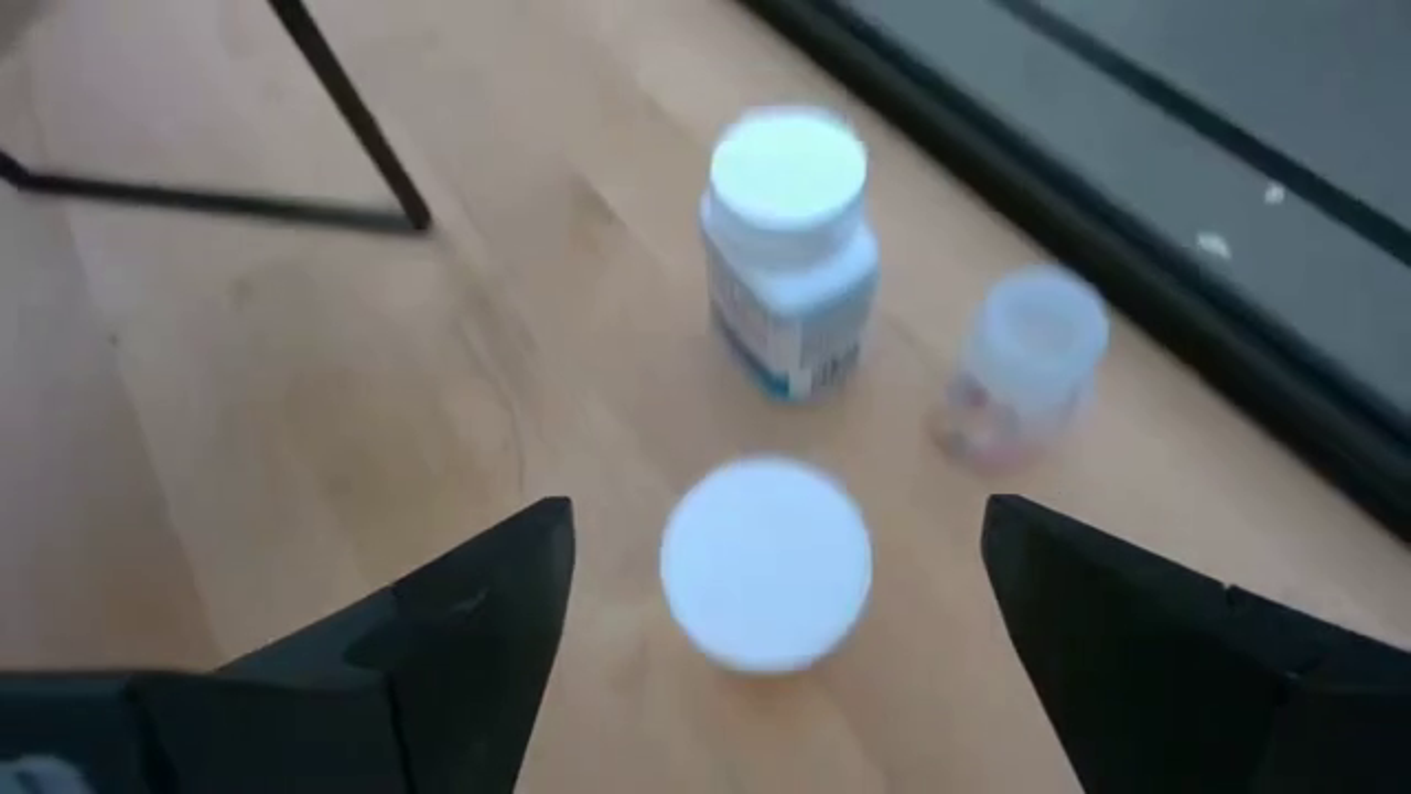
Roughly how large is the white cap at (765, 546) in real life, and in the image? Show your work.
Physical size ≈ 4.5 cm
Opposite edges: (765, 457), (765, 671)
Size in the image = 671 - 457 = 214 px
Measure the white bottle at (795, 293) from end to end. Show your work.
Physical size ≈ 8.9 cm
Opposite edges: (774, 109), (808, 399)
Size in the image = √((808 - 774)² + (399 - 109)²) = 292 px
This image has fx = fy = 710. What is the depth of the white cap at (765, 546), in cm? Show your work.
Distance = focal length × physical size / size in the image = 710 × 4.5 / 214 = 14.9 cm
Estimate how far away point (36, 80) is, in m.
0.354
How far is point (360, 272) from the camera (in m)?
0.280
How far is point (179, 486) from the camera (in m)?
0.243
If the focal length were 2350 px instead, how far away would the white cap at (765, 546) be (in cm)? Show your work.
Distance = focal length × physical size / size in the image = 2350 × 4.5 / 214 = 49.4 cm
